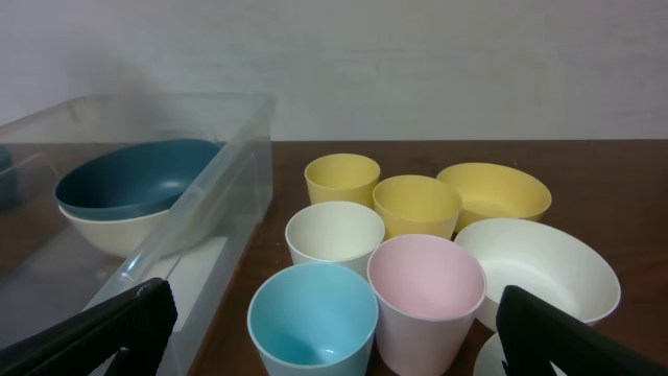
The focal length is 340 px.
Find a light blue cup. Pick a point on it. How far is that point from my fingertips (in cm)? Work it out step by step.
Where the fingertips would meet: pixel (330, 311), depth ≈ 9.5 cm
Light blue cup: pixel (314, 303), depth ≈ 24.4 cm
Forward = object depth - fingertip depth = 24.4 - 9.5 = 14.9 cm
Right of the fingertips ≈ -1.1 cm
Down from the fingertips ≈ 4.9 cm
Straight-line distance = sqrt(forward^2 + right^2 + down^2) = sqrt(14.9^2 + (-1.1)^2 + 4.9^2) = 15.7 cm
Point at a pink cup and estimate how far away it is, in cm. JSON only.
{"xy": [428, 281], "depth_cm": 26.0}
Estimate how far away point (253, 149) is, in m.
0.34
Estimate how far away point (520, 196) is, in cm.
39.8
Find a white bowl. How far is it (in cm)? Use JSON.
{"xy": [532, 257], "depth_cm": 32.2}
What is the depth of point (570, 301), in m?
0.29
